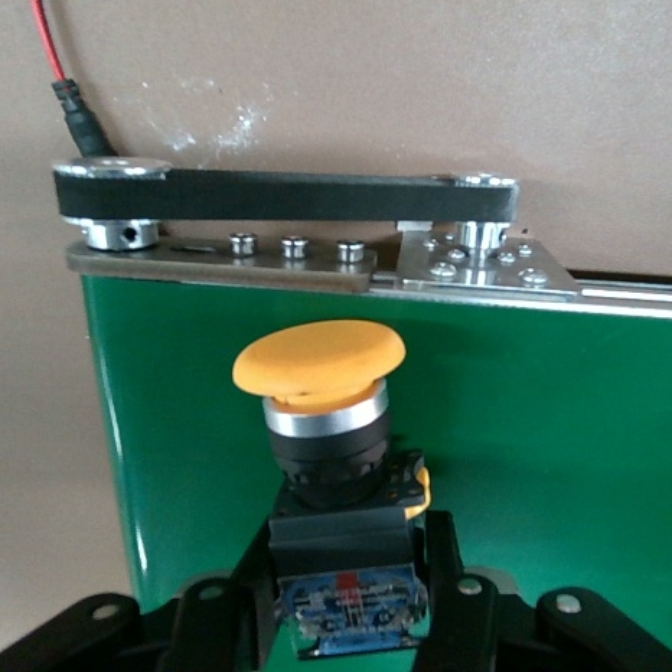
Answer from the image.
is the yellow-capped button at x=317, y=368 left or right of the black connector in this picture? Answer in JSON. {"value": "right"}
Moving the yellow-capped button toward the black connector: up or down, as seen in the picture? Answer in JSON. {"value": "up"}
With respect to the camera, is the yellow-capped button moved farther or closer when it's brought to the black connector? Answer in JSON. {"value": "farther"}
